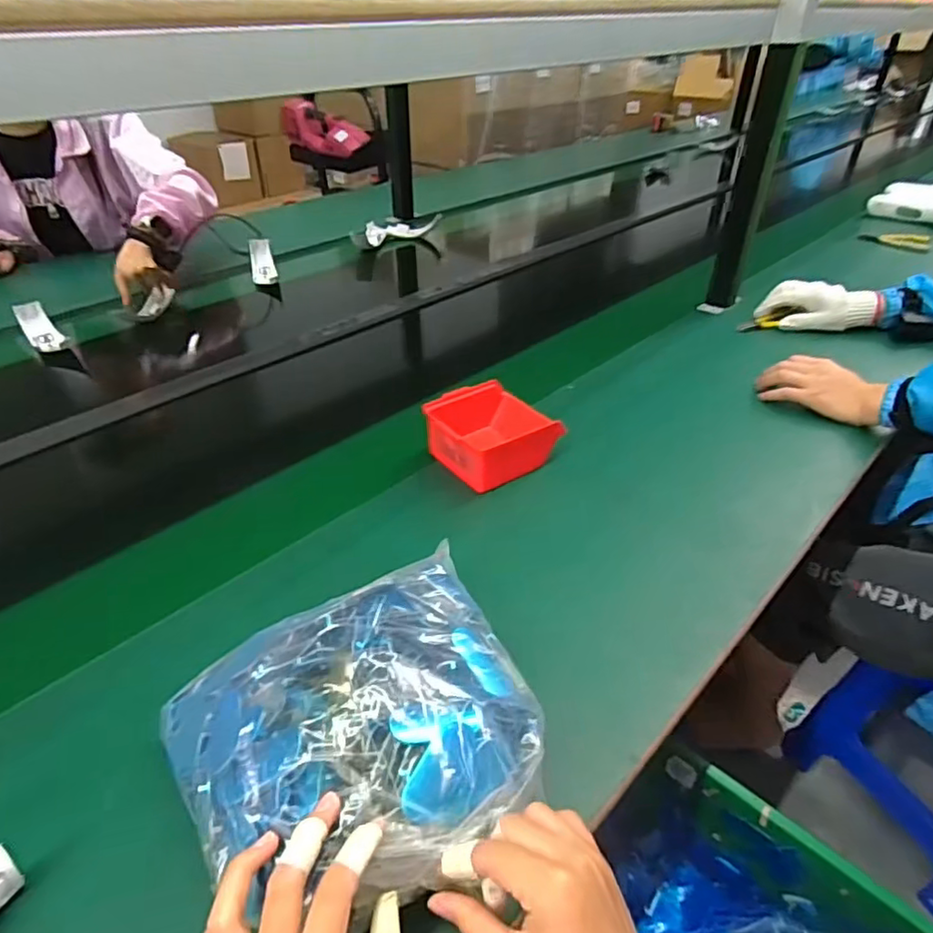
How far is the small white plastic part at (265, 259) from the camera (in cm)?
131.3
